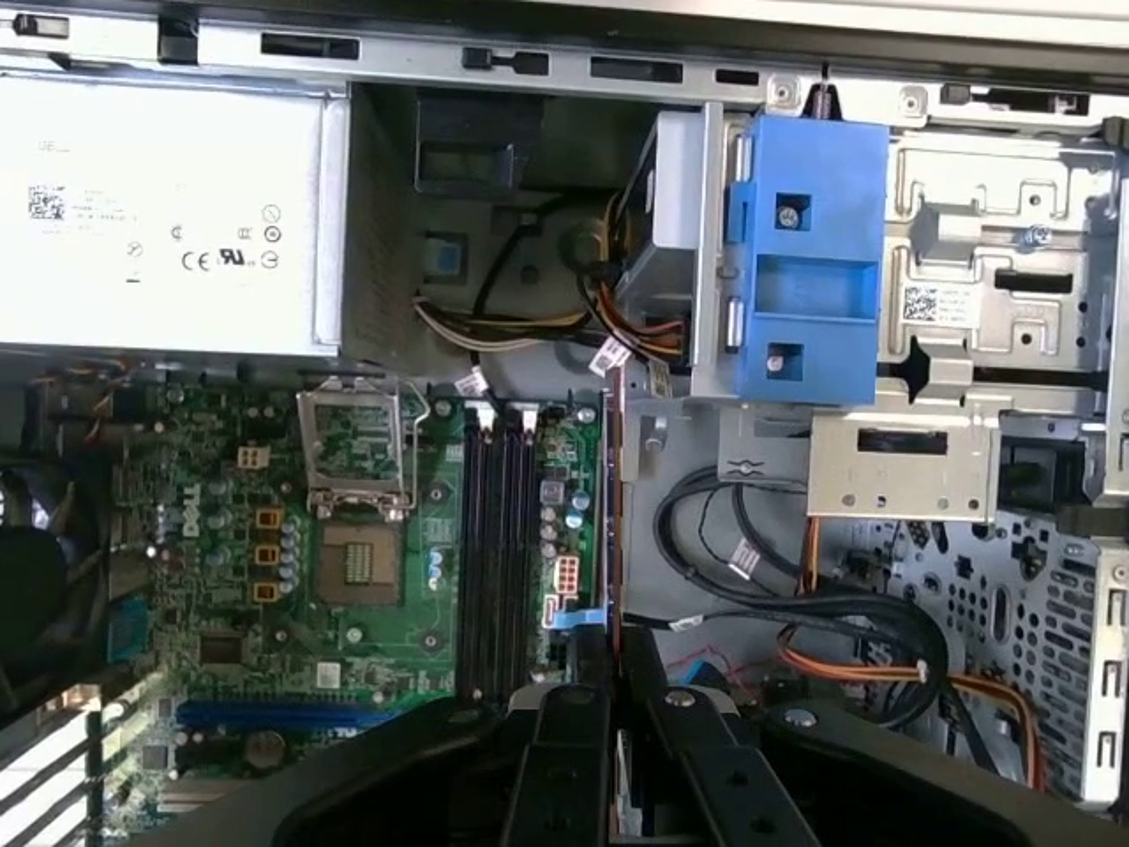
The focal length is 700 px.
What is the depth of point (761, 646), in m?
0.371
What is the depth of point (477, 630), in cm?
35.1
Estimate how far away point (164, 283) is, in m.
0.204
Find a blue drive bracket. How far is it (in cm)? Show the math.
Pixel: (808, 210)
Edge pixels: (796, 401), (811, 121)
Size in the image = √((811 − 796)² + (401 − 121)²) = 280 px
Actual size ≈ 8.1 cm
Distance from the camera = focal length × actual size / size in the image = 700 × 8.1 / 280 = 20.2 cm
